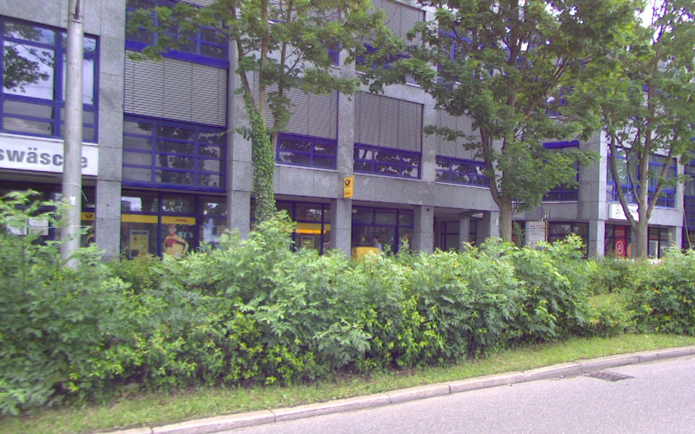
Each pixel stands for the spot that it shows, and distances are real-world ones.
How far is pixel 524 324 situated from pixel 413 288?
7.36 feet

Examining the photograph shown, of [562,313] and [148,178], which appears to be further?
[148,178]

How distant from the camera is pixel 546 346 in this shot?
24.9 feet

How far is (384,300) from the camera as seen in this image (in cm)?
609

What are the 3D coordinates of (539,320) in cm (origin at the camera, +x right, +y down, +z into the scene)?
(293, 153, 777)

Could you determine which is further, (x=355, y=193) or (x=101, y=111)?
(x=355, y=193)

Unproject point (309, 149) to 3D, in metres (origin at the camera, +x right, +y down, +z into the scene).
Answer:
(-1.28, -2.17, 17.09)

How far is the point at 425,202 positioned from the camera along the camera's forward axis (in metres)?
19.6

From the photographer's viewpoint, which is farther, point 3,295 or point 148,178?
point 148,178

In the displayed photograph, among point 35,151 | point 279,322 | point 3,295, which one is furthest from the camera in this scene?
point 35,151

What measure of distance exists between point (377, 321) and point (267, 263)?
149cm

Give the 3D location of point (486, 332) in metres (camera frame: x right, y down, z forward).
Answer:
(1.97, 1.57, 7.17)

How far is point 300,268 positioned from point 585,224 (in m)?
27.2

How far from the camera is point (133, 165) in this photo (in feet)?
47.8

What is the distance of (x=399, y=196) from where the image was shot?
61.8ft

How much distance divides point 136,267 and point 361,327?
519cm

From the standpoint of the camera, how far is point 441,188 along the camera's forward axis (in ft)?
65.6

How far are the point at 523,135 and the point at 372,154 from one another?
203 inches

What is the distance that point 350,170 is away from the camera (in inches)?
696

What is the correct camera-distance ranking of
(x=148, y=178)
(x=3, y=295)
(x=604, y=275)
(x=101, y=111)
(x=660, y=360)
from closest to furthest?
1. (x=3, y=295)
2. (x=660, y=360)
3. (x=101, y=111)
4. (x=148, y=178)
5. (x=604, y=275)

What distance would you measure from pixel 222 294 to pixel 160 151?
10323 millimetres

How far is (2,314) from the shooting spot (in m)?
4.12

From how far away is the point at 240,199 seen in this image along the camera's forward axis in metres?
15.6
